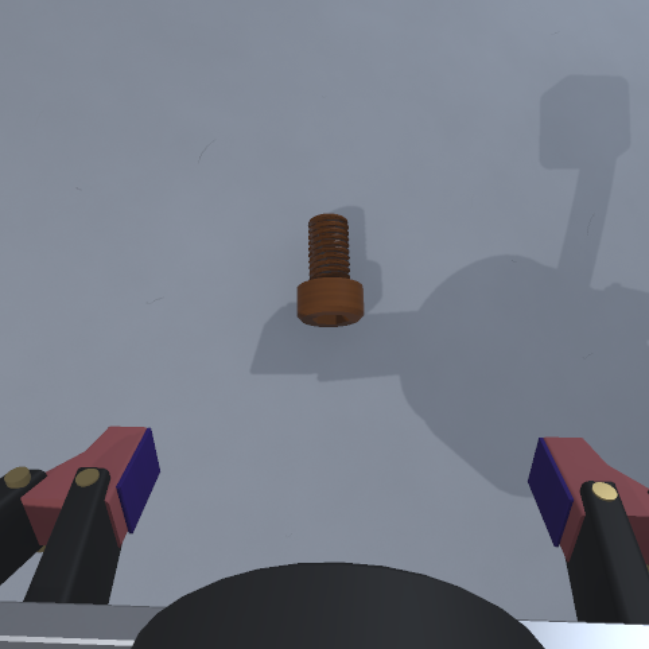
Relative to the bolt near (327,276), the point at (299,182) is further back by 35 millimeters.
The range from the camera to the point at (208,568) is 205 millimeters.
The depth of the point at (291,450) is 224 millimeters.
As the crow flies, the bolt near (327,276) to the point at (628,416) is 183 millimeters.
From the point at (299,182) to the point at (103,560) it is 203 millimeters.
